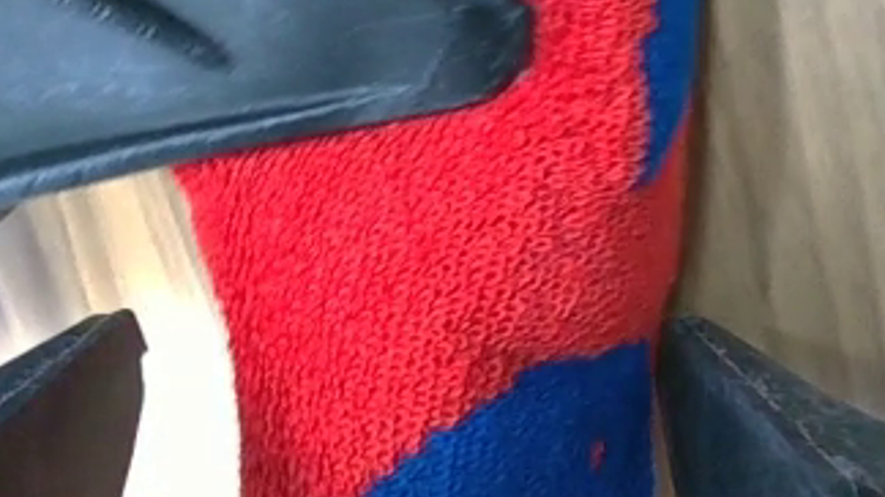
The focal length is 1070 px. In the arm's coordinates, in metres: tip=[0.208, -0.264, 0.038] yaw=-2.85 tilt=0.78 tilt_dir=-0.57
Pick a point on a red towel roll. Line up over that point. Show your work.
Red towel roll: at (446, 479)
Going straight down, the gripper lands at: (397, 333)
Offset right in the picture ≈ 0.023 m
Offset up in the picture ≈ -0.003 m
Picture right, in the arm's axes = (cos(yaw), sin(yaw)) = (cos(-2.85), sin(-2.85)) = (-0.958, -0.287)
Picture up, in the arm's axes = (-sin(yaw), cos(yaw)) = (0.287, -0.958)
Move = offset right * picture right + offset up * picture up = 0.023 * (-0.958, -0.287) + (-0.003) * (0.287, -0.958) = (-0.023, -0.004) m
New position = tip + move = (0.208, -0.264) + (-0.023, -0.004) = (0.185, -0.268) m
Length of the move = sqrt((-0.023)^2 + (-0.004)^2) = 0.023 m
Lined up before the move (within 0.02 m)? 0.023 >= 0.02, so no
